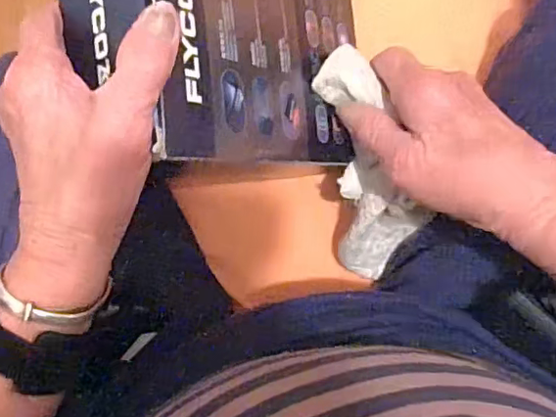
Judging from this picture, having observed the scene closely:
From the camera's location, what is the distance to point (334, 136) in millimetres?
372

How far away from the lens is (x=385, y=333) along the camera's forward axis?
0.337m

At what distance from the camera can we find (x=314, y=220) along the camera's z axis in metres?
0.440

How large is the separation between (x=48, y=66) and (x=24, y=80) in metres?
0.012

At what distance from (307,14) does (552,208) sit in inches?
7.08

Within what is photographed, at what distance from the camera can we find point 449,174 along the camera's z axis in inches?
12.02

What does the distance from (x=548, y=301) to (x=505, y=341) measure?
0.104 ft

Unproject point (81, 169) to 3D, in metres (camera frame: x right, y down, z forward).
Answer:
(-0.085, -0.017, 0.240)

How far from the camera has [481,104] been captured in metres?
0.318

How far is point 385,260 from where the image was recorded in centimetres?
42.7

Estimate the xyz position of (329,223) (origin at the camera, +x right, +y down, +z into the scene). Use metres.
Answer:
(0.038, 0.011, 0.439)

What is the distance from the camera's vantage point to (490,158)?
0.981 ft

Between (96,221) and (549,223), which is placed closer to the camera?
(96,221)

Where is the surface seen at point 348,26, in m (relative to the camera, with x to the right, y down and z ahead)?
(0.048, -0.126, 0.400)

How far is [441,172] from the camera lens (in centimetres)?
30.7

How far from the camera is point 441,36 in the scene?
43.4cm

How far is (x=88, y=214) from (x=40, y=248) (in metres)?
0.027

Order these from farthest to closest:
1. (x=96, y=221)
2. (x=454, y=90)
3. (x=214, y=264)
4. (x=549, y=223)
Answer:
(x=214, y=264) → (x=454, y=90) → (x=549, y=223) → (x=96, y=221)

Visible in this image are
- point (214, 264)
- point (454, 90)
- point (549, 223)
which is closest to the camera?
point (549, 223)

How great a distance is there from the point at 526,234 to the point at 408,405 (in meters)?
0.108

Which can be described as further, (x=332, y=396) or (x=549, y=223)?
(x=549, y=223)

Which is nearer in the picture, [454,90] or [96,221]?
[96,221]

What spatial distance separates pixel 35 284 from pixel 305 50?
8.26 inches
